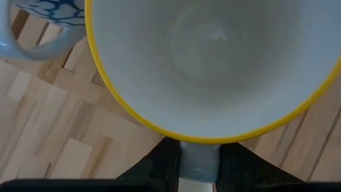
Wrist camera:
[request] Is the blue-patterned mug at (49,14) nearer to the point the photo was taken from than the spot at pixel (273,125)?
[A] No
[B] Yes
[reply] A
[request] what is distance of the yellow-rimmed mug at (225,59) to the camera
[A] 22.0 cm
[B] 11.1 cm
[reply] B
[request] What distance is the spot at pixel (188,69) from the camera at?
[A] 2.6 cm
[B] 5.4 cm
[C] 1.3 cm
[D] 11.2 cm
[reply] D
[request] Is the spot at pixel (264,52) less than 6.7 cm out from the lens?
[A] No
[B] Yes
[reply] A
[request] Is the spot at pixel (91,137) nearer to the camera than the spot at pixel (218,12), or the other way round?
[A] the spot at pixel (218,12)
[B] the spot at pixel (91,137)
[reply] A
